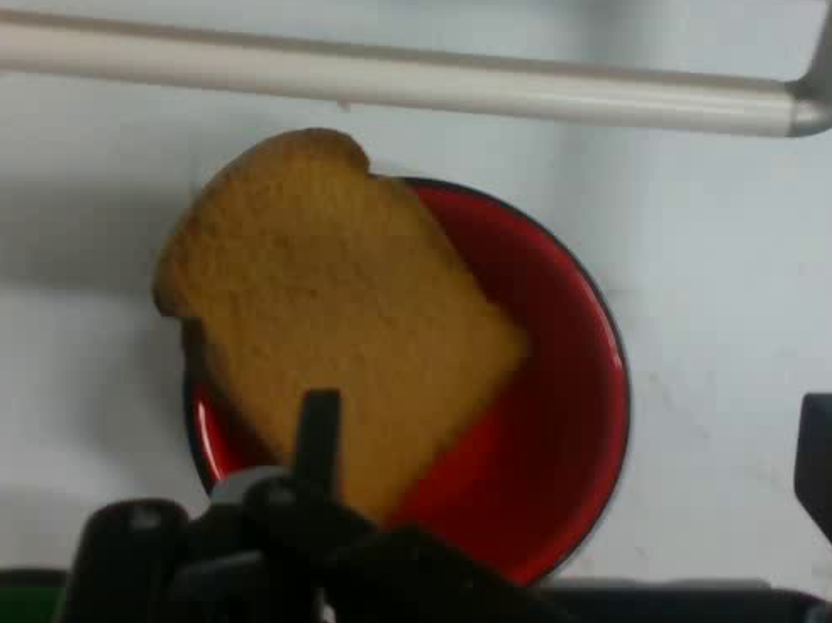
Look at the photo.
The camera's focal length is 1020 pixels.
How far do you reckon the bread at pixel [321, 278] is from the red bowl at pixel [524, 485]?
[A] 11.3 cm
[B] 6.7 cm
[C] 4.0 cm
A
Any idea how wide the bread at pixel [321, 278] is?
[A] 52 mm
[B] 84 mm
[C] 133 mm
C
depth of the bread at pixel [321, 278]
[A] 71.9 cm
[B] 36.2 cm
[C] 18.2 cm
B
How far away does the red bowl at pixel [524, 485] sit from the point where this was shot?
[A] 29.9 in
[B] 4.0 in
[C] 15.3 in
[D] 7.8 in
C
